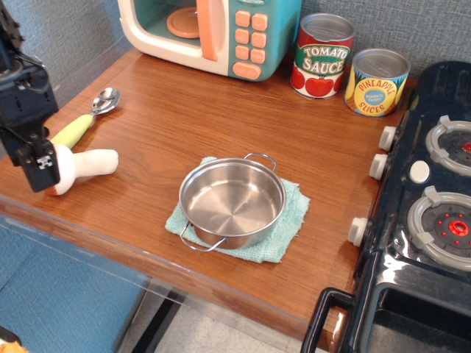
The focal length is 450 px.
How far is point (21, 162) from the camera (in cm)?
38.3
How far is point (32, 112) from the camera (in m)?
0.40
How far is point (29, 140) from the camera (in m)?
0.37
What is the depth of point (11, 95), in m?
0.38
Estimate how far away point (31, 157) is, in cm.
38.5
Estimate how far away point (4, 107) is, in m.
0.38
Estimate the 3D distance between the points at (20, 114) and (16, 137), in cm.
3.4
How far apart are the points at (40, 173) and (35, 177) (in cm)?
0.5
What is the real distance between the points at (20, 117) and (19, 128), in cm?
1.2
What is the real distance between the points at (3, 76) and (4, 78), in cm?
0.1
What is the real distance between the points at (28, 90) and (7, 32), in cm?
5.1
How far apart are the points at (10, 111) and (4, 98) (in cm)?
1.3
